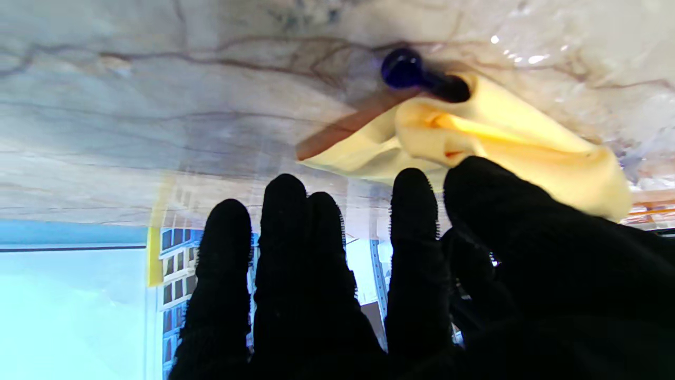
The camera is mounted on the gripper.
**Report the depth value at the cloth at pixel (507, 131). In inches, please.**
3.8 inches

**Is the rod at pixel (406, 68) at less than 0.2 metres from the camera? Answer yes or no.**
yes

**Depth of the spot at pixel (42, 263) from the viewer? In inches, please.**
10.3 inches

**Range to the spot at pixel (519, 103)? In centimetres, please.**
9.1 centimetres

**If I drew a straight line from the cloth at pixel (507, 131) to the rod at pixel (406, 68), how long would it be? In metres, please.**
0.044 metres

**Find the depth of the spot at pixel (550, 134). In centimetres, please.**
10.0 centimetres

